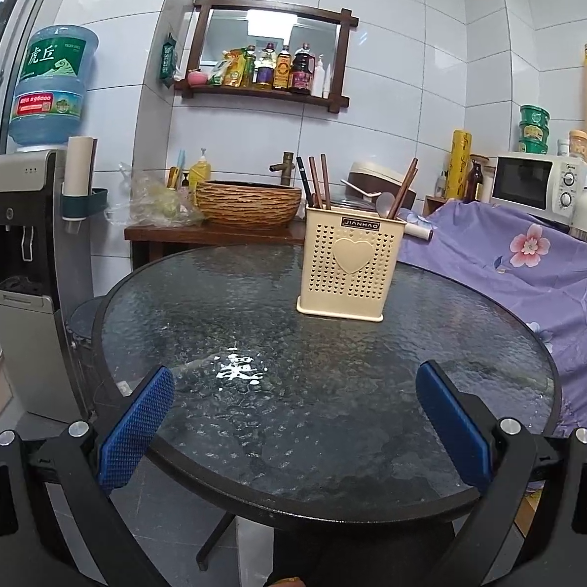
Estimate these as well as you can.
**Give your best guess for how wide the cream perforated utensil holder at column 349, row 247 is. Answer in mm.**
Around 131 mm, I'd say.

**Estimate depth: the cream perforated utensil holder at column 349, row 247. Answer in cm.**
Roughly 41.1 cm.

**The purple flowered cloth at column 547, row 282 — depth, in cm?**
Approximately 66.4 cm.

